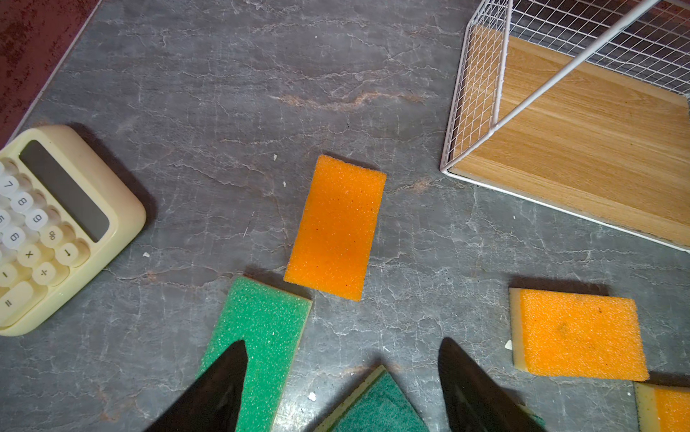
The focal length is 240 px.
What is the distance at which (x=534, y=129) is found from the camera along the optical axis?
0.274 metres

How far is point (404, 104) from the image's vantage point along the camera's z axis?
0.924 feet

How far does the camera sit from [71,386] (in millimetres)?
196

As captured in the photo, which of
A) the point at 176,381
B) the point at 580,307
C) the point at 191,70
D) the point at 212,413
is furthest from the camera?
the point at 191,70

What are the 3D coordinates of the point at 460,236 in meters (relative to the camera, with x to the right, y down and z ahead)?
(0.123, 0.022, 0.254)

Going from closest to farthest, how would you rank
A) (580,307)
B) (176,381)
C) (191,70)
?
(176,381)
(580,307)
(191,70)

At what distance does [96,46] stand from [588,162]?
1.811ft

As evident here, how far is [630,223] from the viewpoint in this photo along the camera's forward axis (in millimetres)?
260

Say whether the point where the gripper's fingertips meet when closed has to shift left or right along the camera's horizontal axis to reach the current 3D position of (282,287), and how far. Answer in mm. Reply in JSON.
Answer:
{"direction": "left", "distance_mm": 55}

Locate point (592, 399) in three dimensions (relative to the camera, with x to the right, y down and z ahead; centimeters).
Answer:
(24.1, 16.6, 23.3)

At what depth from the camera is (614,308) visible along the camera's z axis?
233mm

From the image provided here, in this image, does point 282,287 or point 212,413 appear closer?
point 212,413

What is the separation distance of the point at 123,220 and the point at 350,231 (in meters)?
0.193

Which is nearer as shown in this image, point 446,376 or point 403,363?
point 446,376

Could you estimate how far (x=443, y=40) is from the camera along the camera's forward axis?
307mm

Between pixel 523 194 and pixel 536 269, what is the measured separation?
75mm

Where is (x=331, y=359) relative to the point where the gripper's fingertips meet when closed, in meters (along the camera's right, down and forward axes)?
(-0.009, 0.071, 0.124)

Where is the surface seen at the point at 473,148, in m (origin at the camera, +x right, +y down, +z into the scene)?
(0.114, -0.054, 0.212)

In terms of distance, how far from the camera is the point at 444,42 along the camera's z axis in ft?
1.006

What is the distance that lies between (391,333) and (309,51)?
0.987ft

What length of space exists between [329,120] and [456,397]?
24.8 centimetres

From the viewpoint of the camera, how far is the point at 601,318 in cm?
23.0

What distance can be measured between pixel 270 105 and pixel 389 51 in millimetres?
158

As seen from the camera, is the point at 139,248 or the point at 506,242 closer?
the point at 139,248

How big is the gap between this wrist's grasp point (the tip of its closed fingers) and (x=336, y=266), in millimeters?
123

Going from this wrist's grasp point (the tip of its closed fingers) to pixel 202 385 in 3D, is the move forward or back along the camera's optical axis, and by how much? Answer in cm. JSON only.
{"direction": "back", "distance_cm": 2.3}

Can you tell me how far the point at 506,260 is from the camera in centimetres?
25.4
